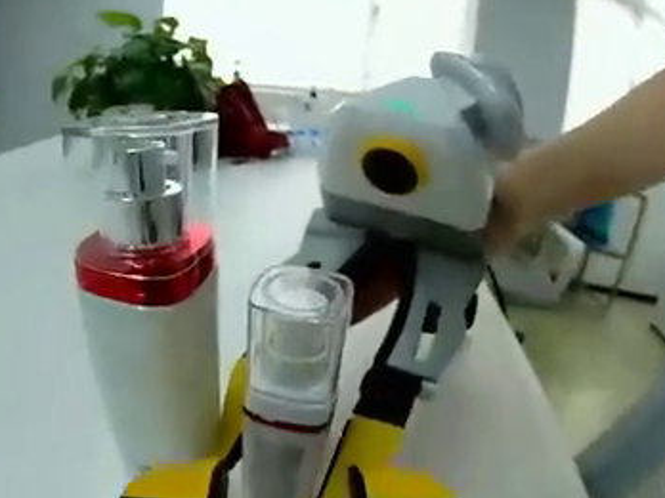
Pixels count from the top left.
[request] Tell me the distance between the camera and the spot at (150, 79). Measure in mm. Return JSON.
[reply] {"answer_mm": 691}
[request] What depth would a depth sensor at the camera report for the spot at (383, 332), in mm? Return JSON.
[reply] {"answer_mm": 318}
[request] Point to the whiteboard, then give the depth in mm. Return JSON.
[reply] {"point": null, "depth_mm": null}
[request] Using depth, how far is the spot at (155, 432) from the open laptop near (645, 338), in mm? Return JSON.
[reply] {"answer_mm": null}
